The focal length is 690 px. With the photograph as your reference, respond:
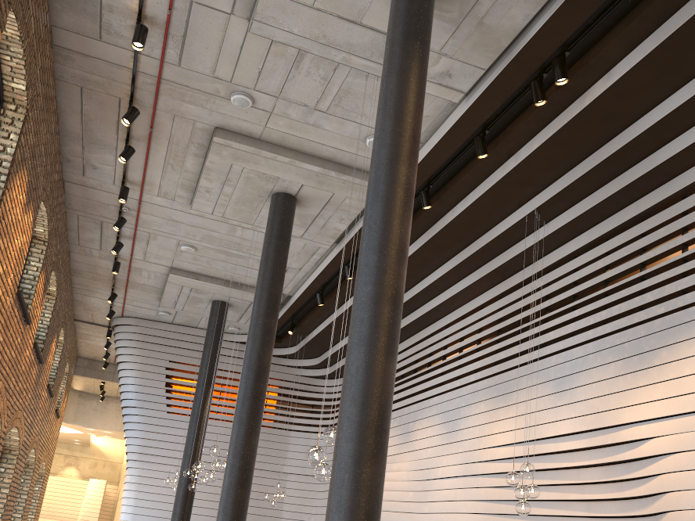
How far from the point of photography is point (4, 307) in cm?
816

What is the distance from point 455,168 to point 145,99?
13.0 feet

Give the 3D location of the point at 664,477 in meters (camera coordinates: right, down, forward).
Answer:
(3.06, 2.09, 6.53)

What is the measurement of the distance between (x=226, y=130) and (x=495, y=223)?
3.80 m

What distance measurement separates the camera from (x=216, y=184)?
1007 centimetres

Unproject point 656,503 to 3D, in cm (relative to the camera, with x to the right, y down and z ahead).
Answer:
(306, 240, 666)

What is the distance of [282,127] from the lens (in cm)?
881

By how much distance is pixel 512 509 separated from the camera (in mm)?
8891

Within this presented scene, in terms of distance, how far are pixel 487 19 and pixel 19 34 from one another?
4.22 metres

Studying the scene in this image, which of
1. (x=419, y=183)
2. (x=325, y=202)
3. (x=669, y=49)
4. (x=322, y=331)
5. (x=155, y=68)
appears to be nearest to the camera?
(x=669, y=49)

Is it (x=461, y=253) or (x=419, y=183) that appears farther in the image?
(x=461, y=253)

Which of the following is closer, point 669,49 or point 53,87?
point 669,49

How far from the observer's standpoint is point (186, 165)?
32.7 feet

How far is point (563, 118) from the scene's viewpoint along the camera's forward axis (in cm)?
753

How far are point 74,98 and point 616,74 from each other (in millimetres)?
6238

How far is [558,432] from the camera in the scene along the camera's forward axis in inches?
321

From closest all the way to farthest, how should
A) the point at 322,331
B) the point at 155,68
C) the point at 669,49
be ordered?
the point at 669,49
the point at 155,68
the point at 322,331

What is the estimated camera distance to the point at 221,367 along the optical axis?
17233 mm

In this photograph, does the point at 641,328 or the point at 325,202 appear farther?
the point at 325,202

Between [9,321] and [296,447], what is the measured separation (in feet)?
30.6

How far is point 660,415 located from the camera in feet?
22.1

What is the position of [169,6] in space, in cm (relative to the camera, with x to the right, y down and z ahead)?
(-176, -248, 712)

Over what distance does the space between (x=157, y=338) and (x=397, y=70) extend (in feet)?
42.4
